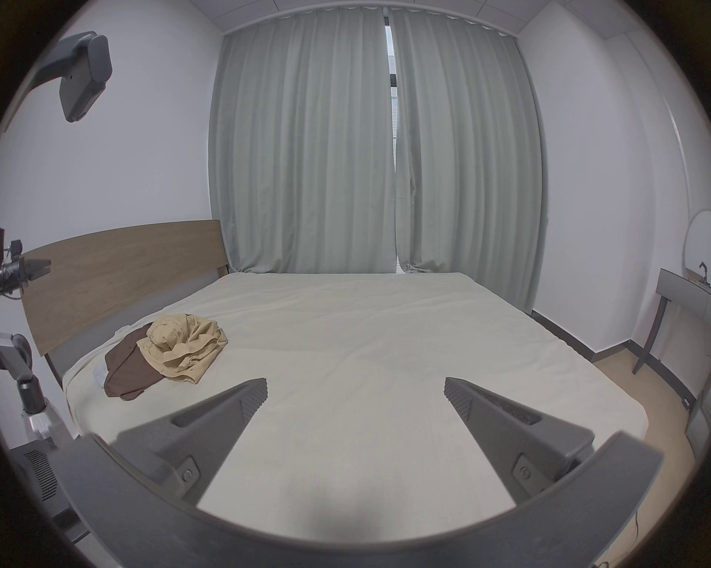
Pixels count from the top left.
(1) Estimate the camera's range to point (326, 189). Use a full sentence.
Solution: As far as I can tell, point (326, 189) is 1.29 metres from the camera.
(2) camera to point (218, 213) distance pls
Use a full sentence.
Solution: From where the picture was taken, point (218, 213) is about 1.33 metres away.
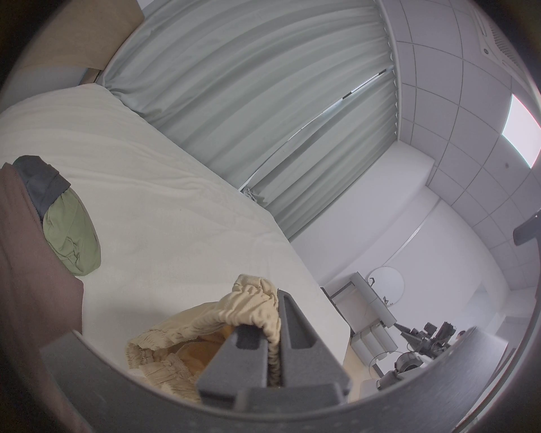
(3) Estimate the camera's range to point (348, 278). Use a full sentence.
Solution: As far as I can tell, point (348, 278) is 2.18 metres from the camera.
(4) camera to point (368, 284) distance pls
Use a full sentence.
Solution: From where the picture was taken, point (368, 284) is about 1.88 metres away.
